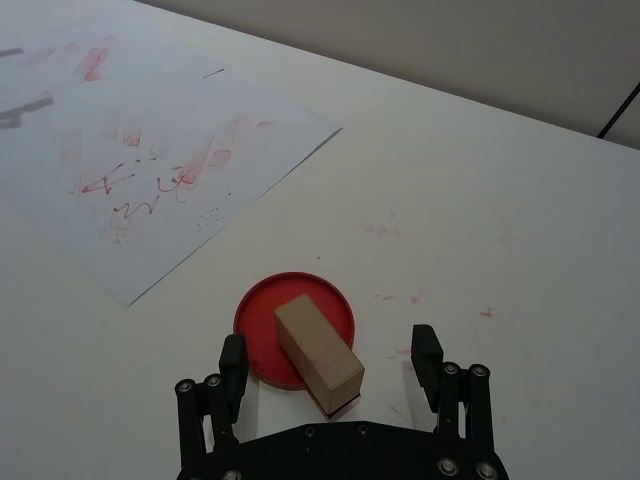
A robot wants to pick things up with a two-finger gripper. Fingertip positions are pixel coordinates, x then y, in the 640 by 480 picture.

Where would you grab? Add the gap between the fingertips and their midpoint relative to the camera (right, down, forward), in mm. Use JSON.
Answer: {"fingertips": [[279, 383], [348, 337]], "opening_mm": 43, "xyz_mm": [-1, 61, 201]}

